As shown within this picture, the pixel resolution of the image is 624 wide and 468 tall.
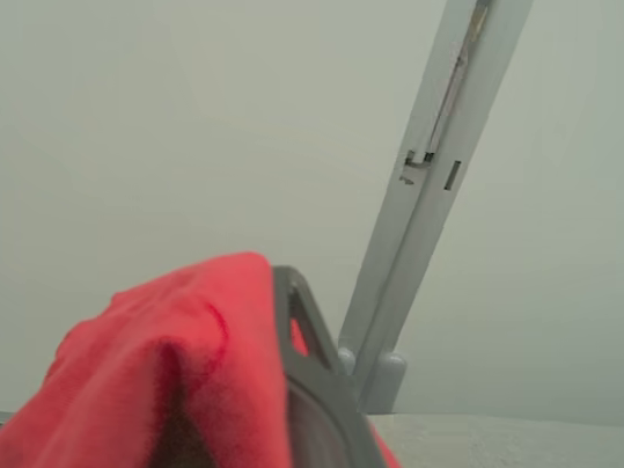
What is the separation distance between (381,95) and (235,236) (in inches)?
8.74

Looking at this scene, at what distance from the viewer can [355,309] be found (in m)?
0.72

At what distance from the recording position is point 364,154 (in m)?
0.64

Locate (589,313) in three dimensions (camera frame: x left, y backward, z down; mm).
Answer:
(-364, -791, 105)

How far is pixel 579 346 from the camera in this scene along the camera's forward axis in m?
0.81

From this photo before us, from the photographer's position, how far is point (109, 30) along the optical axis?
528mm

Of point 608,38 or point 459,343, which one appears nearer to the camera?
point 608,38

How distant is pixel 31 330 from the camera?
641 mm

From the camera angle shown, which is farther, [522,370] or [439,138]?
[522,370]

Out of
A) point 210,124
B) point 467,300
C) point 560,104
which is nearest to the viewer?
point 210,124

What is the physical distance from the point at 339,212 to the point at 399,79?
0.16 m

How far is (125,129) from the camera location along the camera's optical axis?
1.871 ft

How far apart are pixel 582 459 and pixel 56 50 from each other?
0.58 m

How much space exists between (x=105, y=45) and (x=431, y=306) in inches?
19.31

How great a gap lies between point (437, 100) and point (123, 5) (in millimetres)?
341

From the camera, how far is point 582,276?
762 mm

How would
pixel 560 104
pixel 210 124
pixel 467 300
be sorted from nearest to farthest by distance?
pixel 210 124, pixel 560 104, pixel 467 300

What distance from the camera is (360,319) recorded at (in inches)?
28.75

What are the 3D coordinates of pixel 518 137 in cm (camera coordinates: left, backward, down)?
(-22.9, -66.5, -10.8)

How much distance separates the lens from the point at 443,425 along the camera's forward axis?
0.48 metres

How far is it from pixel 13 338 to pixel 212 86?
0.38 m

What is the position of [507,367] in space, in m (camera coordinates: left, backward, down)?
(-0.264, -0.805, 0.182)

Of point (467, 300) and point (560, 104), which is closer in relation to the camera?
point (560, 104)
